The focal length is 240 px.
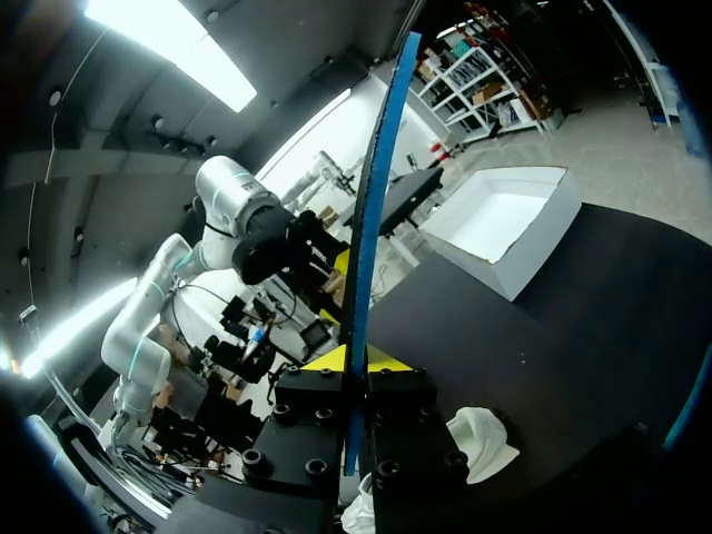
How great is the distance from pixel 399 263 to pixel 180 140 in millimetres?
3479

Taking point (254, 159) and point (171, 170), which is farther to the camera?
point (254, 159)

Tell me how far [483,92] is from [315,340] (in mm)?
3850

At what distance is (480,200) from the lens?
66.3cm

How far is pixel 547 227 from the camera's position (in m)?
0.33

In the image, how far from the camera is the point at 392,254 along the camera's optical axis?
3.23 metres

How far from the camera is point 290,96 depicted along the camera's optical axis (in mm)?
3761

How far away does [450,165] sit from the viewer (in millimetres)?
4086

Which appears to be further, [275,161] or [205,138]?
[275,161]

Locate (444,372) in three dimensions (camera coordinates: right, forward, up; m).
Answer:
(0.159, 0.378, -0.201)

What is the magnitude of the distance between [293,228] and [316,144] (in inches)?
181.26

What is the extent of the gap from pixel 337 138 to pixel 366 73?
1659mm

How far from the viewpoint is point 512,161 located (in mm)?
2250

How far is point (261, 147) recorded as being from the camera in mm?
4069

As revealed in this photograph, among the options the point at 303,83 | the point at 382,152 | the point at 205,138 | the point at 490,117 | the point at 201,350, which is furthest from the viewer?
the point at 201,350

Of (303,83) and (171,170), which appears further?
(303,83)

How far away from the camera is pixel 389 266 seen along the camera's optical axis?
2.98m

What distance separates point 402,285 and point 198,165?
3494 millimetres

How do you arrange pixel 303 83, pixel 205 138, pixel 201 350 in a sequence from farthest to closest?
1. pixel 201 350
2. pixel 303 83
3. pixel 205 138

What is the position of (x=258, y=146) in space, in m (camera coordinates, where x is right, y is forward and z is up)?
(-2.000, 4.044, 2.342)

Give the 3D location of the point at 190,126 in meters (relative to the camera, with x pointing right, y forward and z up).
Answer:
(-2.287, 2.211, 1.864)

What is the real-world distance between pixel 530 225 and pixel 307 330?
1.93m

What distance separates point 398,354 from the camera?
51.6 centimetres
